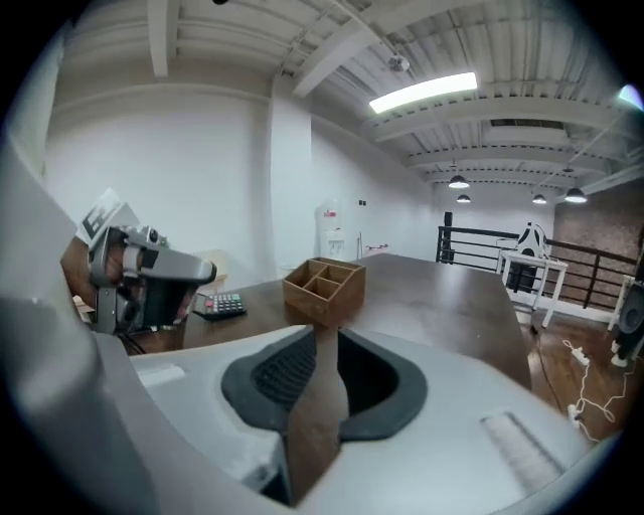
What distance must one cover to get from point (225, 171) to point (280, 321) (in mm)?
1814

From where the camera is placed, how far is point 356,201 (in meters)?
2.746

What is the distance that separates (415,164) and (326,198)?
138.31 inches

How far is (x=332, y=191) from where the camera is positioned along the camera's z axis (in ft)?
7.786

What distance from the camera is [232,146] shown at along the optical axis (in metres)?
1.372

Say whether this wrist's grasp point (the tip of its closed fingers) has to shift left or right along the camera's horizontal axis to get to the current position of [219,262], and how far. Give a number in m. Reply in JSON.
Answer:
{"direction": "left", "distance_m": 0.759}

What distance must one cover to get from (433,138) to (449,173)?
256.9cm

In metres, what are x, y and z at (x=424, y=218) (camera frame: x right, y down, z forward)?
(3.774, -1.375, 5.040)

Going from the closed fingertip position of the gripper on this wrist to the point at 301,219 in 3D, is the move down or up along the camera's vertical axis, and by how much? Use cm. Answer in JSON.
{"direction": "up", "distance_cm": 50.1}

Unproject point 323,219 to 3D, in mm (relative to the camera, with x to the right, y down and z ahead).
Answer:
(-9, -506, 2127)

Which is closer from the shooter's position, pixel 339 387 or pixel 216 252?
pixel 339 387

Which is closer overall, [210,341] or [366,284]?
[210,341]

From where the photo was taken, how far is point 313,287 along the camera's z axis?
0.411 m

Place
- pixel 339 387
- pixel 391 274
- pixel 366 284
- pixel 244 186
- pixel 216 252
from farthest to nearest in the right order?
pixel 244 186, pixel 216 252, pixel 391 274, pixel 366 284, pixel 339 387

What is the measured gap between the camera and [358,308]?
419 millimetres

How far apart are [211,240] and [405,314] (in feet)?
6.090

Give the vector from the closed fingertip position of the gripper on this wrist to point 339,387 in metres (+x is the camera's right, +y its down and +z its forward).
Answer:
(0.031, 0.157, 0.087)

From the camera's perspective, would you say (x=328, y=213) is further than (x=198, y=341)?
Yes

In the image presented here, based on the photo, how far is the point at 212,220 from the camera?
1429mm

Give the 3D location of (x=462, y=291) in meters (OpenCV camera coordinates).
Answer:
(0.541, 0.142, 0.464)

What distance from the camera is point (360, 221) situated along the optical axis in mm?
2893

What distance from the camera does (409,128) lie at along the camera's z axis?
207.0 cm

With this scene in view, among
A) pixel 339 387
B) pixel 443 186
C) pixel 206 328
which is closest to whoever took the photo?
pixel 339 387

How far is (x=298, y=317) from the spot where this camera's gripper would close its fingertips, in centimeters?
30.6

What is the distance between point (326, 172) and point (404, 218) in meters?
2.866

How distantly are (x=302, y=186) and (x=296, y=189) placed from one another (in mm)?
98

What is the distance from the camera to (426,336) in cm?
28.3
